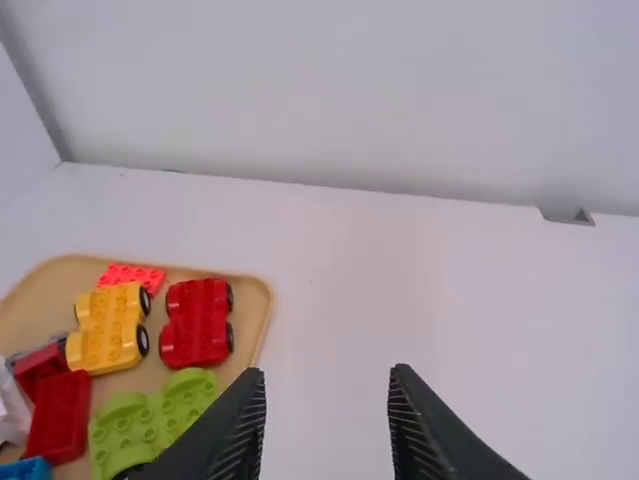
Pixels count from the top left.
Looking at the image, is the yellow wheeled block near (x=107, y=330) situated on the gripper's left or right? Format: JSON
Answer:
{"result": "left"}
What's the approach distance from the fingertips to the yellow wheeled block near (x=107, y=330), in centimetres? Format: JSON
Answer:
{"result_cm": 20.5}
